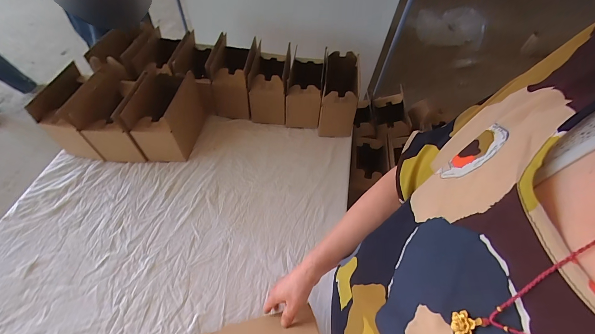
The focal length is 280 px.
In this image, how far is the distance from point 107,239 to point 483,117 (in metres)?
0.784

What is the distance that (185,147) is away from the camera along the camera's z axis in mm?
788

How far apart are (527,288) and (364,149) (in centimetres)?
81.9

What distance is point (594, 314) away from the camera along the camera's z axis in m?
0.126

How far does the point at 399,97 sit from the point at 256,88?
0.610m

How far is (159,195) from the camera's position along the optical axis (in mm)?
740

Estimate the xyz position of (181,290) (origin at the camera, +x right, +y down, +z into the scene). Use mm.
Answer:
(-255, 272, 608)

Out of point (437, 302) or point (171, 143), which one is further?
point (171, 143)

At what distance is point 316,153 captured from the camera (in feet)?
2.808

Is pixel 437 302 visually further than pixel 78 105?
No

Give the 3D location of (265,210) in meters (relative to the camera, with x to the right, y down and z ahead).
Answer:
(-0.085, 0.116, 0.733)

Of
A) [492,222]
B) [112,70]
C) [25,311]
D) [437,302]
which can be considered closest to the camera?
[492,222]

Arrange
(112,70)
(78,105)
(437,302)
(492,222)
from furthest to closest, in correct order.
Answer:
(112,70), (78,105), (437,302), (492,222)

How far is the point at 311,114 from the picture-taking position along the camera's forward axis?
2.869 feet

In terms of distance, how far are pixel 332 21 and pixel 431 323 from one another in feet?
2.514

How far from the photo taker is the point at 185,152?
0.794 m

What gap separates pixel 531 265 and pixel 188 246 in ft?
2.162

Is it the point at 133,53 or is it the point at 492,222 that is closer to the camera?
the point at 492,222

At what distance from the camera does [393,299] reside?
0.273 metres

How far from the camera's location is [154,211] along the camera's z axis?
2.322 ft

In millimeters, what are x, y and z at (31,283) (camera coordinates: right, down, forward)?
(-578, 253, 598)

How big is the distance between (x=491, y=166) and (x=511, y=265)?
75 millimetres

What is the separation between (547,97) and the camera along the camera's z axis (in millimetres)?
210
